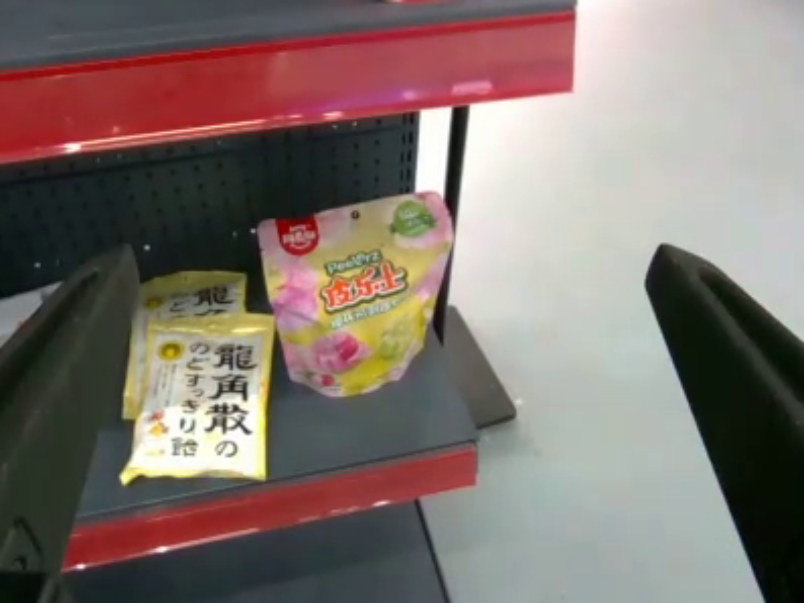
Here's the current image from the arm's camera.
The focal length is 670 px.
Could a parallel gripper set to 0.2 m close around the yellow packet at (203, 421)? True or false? true
